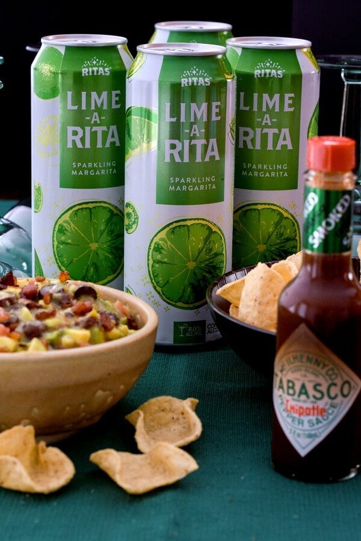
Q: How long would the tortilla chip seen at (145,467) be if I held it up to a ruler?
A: ~56 millimeters
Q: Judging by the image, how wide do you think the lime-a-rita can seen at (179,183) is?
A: ~69 millimeters
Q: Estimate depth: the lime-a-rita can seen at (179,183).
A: ~847 millimeters
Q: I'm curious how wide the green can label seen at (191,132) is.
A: ~43 millimeters
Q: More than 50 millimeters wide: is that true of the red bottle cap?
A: no
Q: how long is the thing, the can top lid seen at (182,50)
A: ~58 millimeters
